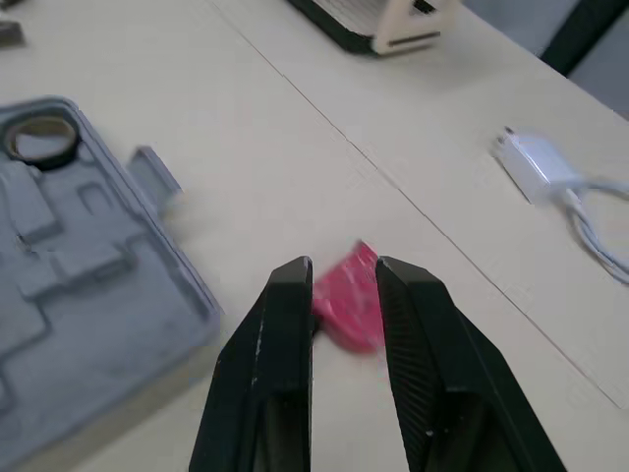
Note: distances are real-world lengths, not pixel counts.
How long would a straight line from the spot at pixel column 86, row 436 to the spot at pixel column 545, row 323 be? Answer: 28.5 centimeters
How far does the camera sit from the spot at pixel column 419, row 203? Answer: 31.0 centimeters
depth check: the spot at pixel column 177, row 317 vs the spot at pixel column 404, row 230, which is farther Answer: the spot at pixel column 404, row 230
